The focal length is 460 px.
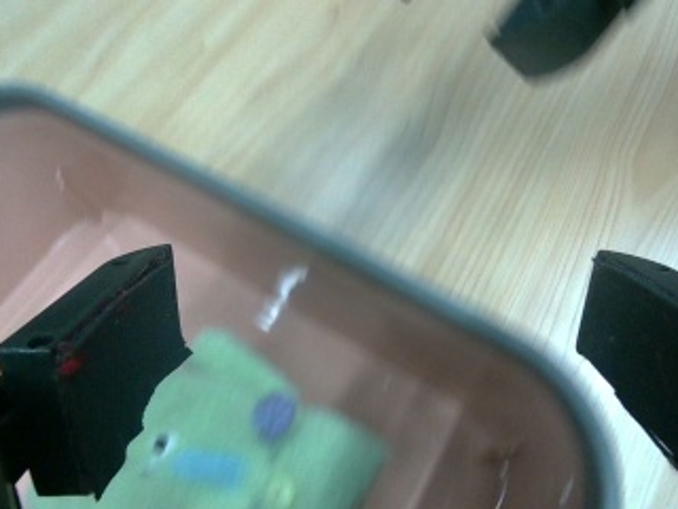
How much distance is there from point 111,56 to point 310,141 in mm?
165

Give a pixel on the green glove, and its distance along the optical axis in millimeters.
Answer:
[238, 446], 158 millimeters

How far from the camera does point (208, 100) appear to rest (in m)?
0.291

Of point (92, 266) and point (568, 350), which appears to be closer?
point (568, 350)

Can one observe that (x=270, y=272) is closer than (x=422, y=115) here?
Yes

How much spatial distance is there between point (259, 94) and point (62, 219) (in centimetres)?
13.6

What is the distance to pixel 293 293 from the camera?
21.6cm

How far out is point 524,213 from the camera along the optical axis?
0.240m

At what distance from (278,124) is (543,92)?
159 millimetres

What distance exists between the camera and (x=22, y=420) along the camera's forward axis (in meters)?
0.060

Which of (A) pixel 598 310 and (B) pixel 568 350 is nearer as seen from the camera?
(A) pixel 598 310

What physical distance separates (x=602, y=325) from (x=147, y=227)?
22.5 cm

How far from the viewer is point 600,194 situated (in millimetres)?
241

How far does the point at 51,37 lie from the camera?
33.1cm

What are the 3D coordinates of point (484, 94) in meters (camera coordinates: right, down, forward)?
(0.087, -0.096, 0.275)

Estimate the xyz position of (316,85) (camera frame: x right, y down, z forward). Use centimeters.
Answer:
(-1.4, -10.6, 28.8)

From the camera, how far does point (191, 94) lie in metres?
0.294

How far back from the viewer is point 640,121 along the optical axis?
0.848ft
